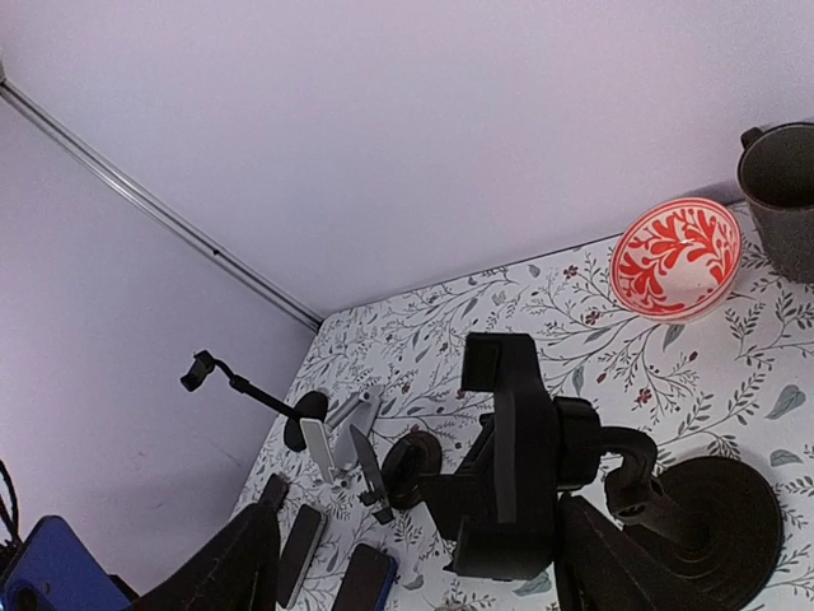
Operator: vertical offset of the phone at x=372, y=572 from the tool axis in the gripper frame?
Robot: 329 mm down
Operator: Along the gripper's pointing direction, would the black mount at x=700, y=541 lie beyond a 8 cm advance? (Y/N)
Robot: N
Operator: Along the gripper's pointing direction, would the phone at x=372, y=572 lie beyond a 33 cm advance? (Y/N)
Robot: N
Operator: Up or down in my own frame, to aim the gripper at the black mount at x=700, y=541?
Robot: down
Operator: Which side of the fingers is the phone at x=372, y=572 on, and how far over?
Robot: 39 mm to the left
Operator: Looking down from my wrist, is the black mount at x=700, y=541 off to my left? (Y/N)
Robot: N
